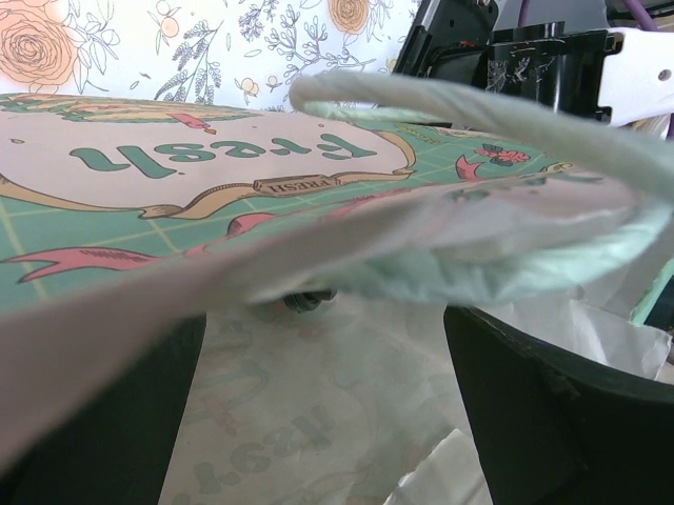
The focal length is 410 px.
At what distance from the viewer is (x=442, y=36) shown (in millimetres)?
375

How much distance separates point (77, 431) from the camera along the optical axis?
0.07 metres

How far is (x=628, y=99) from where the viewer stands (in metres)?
0.28

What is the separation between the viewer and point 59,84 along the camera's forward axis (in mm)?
233

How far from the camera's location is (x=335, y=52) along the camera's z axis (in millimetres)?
326

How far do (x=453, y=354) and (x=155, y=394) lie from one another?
0.09m

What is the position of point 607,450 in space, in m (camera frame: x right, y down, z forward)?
(0.043, 0.030, 0.063)

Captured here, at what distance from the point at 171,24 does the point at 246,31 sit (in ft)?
0.17

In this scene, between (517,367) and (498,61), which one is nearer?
(517,367)

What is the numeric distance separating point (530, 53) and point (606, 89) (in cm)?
5.7

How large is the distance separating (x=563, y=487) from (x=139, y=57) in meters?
0.29

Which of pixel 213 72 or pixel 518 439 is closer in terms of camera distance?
pixel 518 439

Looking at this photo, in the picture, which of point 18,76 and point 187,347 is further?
point 18,76

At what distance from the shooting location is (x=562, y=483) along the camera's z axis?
0.247 ft

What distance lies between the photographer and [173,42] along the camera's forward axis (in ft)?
0.85

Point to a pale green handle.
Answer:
(474, 105)

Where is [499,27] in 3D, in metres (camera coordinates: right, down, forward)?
(0.176, -0.235, 0.420)

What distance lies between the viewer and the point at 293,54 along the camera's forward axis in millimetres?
307
